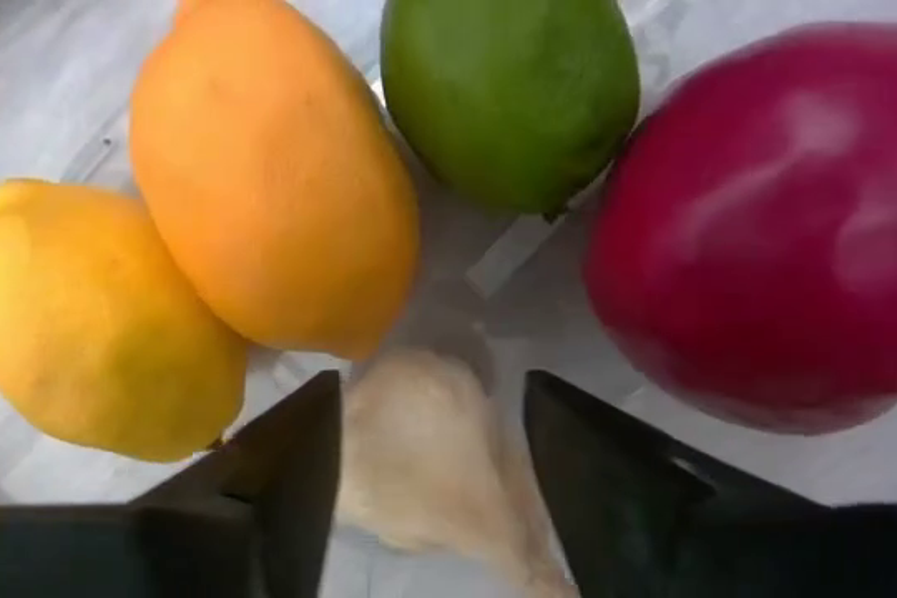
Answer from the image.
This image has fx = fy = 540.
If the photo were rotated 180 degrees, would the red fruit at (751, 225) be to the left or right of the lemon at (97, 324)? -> left
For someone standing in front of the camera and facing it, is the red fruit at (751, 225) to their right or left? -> left
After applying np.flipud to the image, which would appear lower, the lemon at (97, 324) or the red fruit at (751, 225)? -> the red fruit
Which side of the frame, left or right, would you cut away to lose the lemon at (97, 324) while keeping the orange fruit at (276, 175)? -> left
